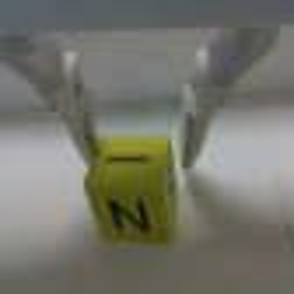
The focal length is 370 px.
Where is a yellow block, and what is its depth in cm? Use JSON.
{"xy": [131, 187], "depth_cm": 14.5}
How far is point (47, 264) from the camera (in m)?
0.163
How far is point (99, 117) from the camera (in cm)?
24.3
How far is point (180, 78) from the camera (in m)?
0.236
